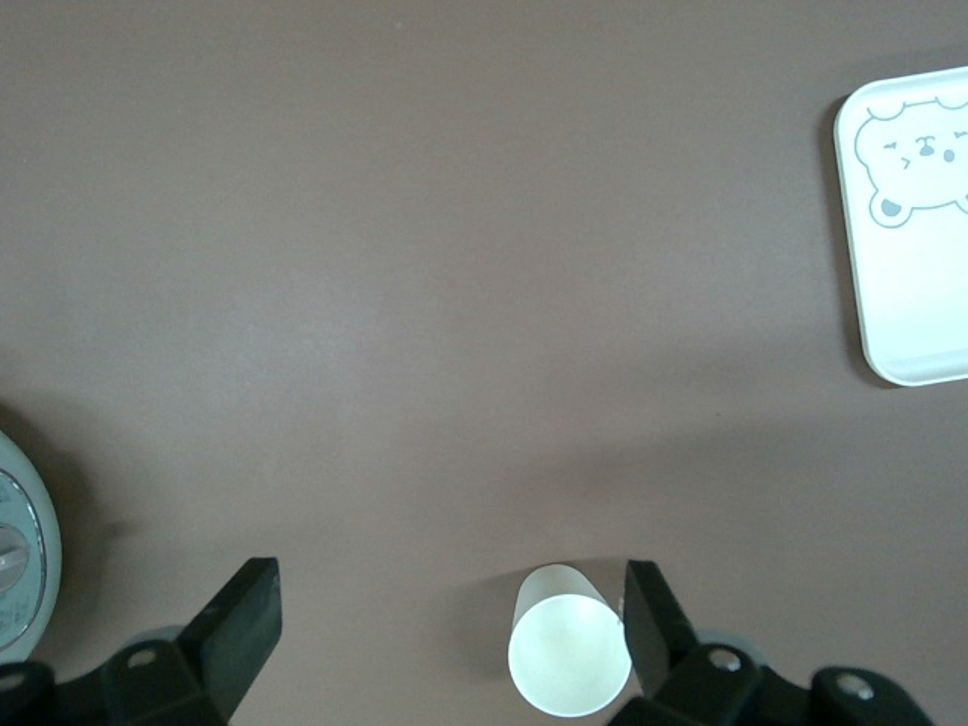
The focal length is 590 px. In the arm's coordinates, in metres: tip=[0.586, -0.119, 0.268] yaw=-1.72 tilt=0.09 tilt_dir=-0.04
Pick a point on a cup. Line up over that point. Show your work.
Cup: pixel (569, 661)
Where the gripper would land: (479, 454)
Offset right in the picture ~ 0.055 m
Offset up in the picture ~ -0.120 m
Picture right, in the arm's axes = (cos(yaw), sin(yaw)) = (cos(-1.72), sin(-1.72)) = (-0.149, -0.989)
Picture up, in the arm's axes = (-sin(yaw), cos(yaw)) = (0.989, -0.149)
Move = offset right * picture right + offset up * picture up = 0.055 * (-0.149, -0.989) + (-0.120) * (0.989, -0.149) = (-0.127, -0.037) m
Target = tip + move = (0.586, -0.119) + (-0.127, -0.037) = (0.459, -0.156) m
Length of the move = sqrt((-0.127)**2 + (-0.037)**2) = 0.132 m
Already lined up (within 0.02 m)? 0.132 >= 0.02, so no
